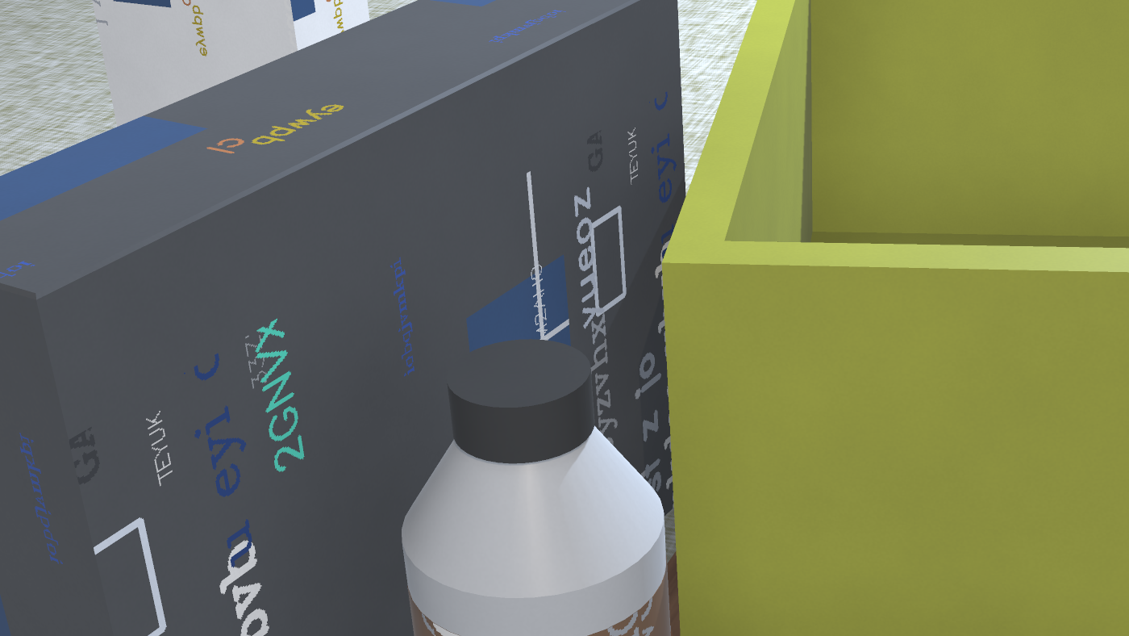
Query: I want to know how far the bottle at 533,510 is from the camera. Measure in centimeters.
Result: 34.4 cm
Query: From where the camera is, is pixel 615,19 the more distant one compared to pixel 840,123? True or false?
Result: false
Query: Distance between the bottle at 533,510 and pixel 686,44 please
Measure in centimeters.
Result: 63.4 cm
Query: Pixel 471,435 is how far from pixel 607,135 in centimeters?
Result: 12.8 cm
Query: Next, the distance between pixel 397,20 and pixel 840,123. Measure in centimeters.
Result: 27.4 cm
